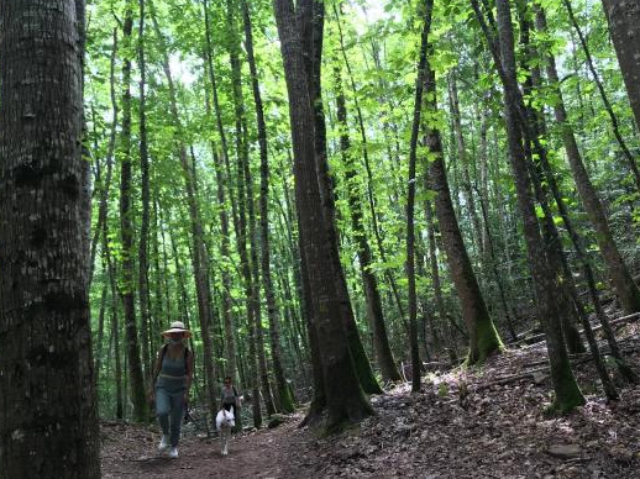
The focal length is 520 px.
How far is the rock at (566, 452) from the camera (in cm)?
461.7
